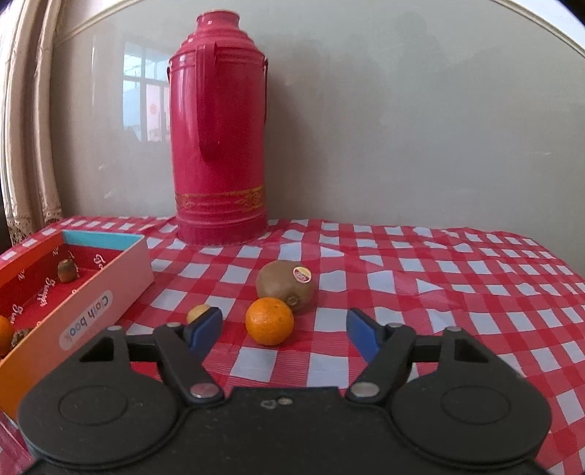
If y increases upward from the bottom of the image, is the y of the kiwi minus the y of the pink flask negative or positive?
=> negative
In a re-render with exponential distance fog, which would show stronger contrast, the pink flask or the small orange located at 269,321?
=> the small orange
Towing the pink flask and the small orange located at 269,321 away from the lens together, is the small orange located at 269,321 the trailing one?
=> yes
